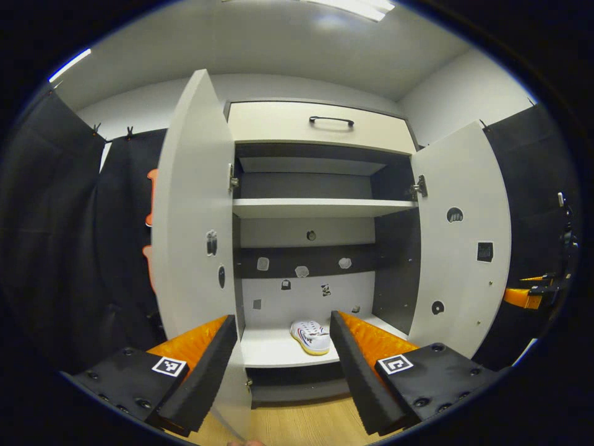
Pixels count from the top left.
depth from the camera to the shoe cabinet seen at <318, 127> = 42.9 centimeters
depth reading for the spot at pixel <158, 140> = 78.4 centimeters
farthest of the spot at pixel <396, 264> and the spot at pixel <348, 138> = The spot at pixel <396, 264>
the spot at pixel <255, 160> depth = 54.8 centimeters
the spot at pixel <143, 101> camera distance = 93.1 centimeters
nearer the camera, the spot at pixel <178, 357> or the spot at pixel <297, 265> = The spot at pixel <178, 357>
